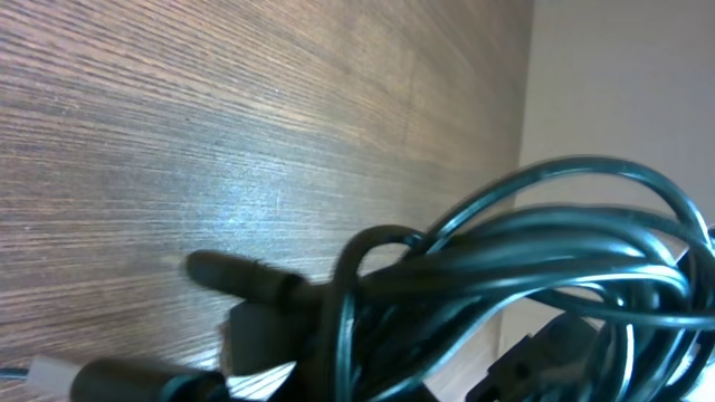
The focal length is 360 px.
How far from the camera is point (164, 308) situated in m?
0.174

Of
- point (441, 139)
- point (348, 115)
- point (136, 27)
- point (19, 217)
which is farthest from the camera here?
point (441, 139)

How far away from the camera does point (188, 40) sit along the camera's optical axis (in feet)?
0.561

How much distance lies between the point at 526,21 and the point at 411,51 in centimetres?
47.6

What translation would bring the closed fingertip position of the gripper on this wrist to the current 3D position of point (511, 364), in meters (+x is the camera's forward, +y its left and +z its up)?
(0.067, -0.070, -0.040)

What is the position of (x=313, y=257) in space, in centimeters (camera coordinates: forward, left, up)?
(25.8, 3.2, -3.9)

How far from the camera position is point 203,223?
0.187m

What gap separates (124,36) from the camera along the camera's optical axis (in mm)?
149

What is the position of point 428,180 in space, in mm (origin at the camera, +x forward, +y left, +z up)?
(398, -77, 24)

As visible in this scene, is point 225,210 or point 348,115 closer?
point 225,210

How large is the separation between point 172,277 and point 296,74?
0.139m

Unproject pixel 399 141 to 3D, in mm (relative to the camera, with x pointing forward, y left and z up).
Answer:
(338, -38, 56)

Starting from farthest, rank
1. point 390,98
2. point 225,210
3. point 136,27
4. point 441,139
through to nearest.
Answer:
1. point 441,139
2. point 390,98
3. point 225,210
4. point 136,27

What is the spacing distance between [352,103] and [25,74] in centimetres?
19.0

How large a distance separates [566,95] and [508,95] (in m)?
0.154

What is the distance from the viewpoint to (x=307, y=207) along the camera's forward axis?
24.8 cm

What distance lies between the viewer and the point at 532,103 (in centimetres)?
72.0

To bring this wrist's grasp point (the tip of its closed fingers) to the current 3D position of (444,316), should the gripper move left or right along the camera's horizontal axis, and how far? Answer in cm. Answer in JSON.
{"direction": "right", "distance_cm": 2.3}

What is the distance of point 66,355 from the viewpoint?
144 millimetres

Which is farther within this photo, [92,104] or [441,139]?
[441,139]

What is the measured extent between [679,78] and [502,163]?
313mm

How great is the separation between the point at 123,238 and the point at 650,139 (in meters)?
0.764

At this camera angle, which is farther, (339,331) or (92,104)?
(92,104)

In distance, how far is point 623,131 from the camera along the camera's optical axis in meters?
0.633

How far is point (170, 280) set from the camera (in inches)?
6.88

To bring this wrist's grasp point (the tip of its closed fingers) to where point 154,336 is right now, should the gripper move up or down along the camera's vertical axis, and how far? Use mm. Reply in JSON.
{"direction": "down", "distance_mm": 31}

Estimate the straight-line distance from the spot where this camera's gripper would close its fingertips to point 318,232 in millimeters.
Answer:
167
